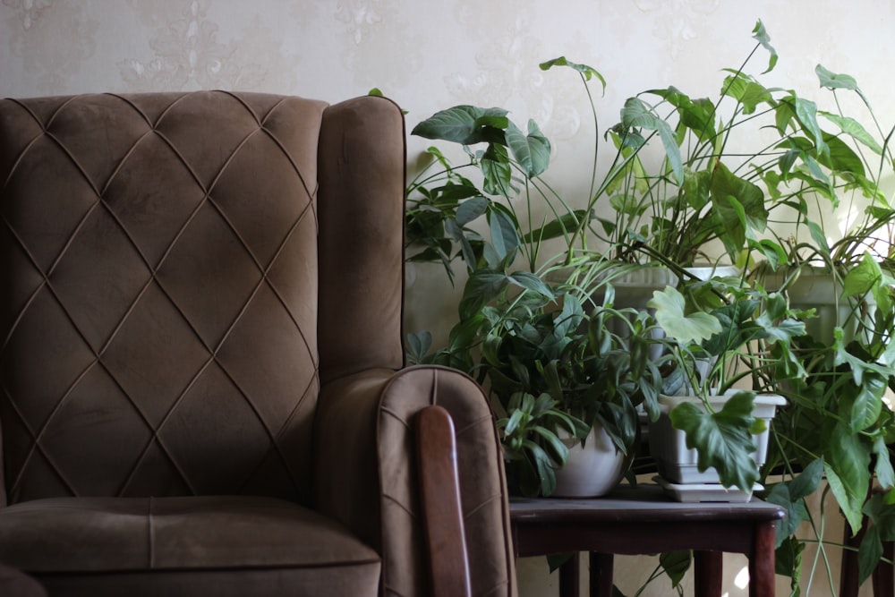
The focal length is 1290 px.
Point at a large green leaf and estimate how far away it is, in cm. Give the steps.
Position in the image: (848, 471)
Endpoints: (840, 422), (856, 532)
Size in pixels = √((856 - 840)² + (532 - 422)²) = 111 px
Physical size ≈ 19.4 cm
Depth = focal length × physical size / size in pixels = 1290 × 19.4 / 111 = 225.5 cm
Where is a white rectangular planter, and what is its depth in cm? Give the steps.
Position in the image: (685, 456)
Endpoints: (651, 455), (785, 403)
Size in pixels = √((785 - 651)² + (455 - 403)²) = 144 px
Physical size ≈ 23.7 cm
Depth = focal length × physical size / size in pixels = 1290 × 23.7 / 144 = 212.3 cm
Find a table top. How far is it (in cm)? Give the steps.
Position in the image: (638, 507)
Endpoints: (509, 507), (783, 510)
Size in pixels = √((783 - 509)² + (510 - 507)²) = 274 px
Physical size ≈ 43.7 cm
Depth = focal length × physical size / size in pixels = 1290 × 43.7 / 274 = 205.7 cm
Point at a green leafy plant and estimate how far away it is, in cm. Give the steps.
Position in the image: (720, 366)
Endpoints: (722, 278), (729, 486)
Size in pixels = √((729 - 722)² + (486 - 278)²) = 208 px
Physical size ≈ 34.6 cm
Depth = focal length × physical size / size in pixels = 1290 × 34.6 / 208 = 214.6 cm
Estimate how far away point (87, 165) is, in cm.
234.3
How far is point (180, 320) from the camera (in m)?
2.310
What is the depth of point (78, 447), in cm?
222.8
